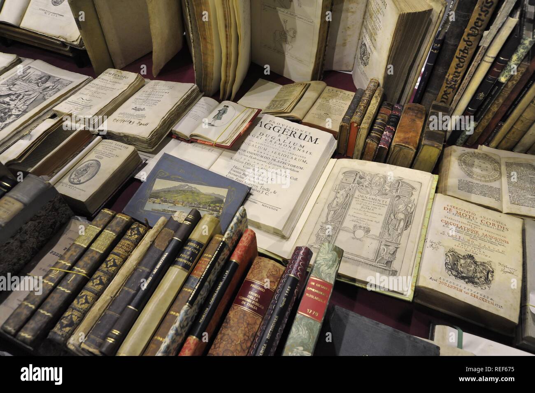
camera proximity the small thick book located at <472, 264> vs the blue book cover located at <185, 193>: the small thick book
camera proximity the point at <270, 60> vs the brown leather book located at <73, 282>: the brown leather book located at <73, 282>
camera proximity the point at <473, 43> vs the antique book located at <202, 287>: the antique book located at <202, 287>
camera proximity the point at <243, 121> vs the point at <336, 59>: the point at <243, 121>
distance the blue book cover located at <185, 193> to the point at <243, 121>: 6.7 inches
